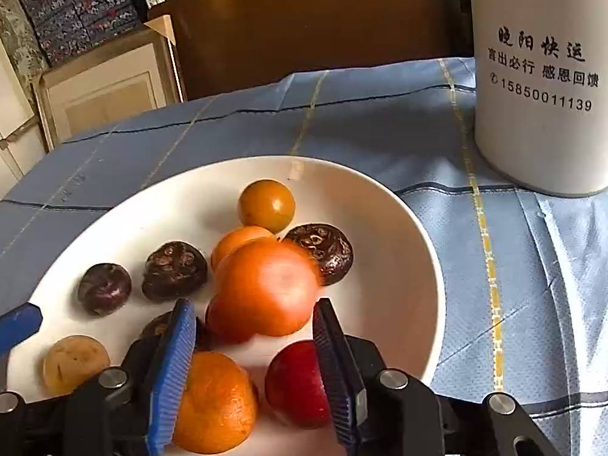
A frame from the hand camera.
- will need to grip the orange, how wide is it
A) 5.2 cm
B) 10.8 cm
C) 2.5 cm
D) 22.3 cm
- A)
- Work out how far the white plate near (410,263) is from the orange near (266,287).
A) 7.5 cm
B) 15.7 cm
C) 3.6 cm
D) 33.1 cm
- A)
